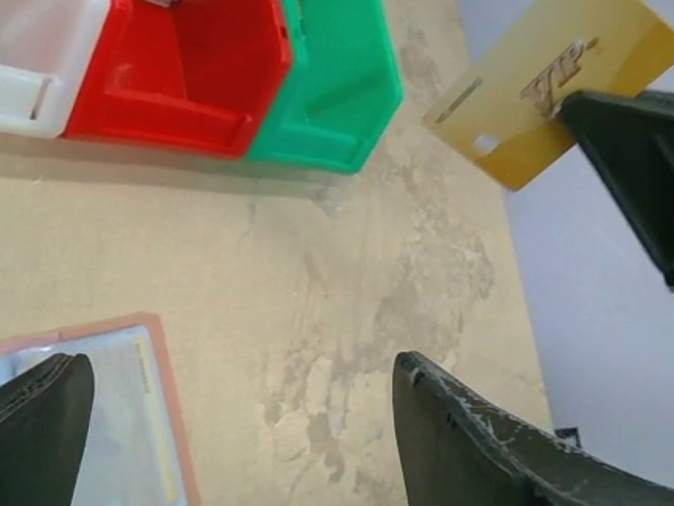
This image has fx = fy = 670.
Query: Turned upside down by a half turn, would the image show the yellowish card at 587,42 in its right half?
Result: No
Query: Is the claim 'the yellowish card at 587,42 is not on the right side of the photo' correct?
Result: No
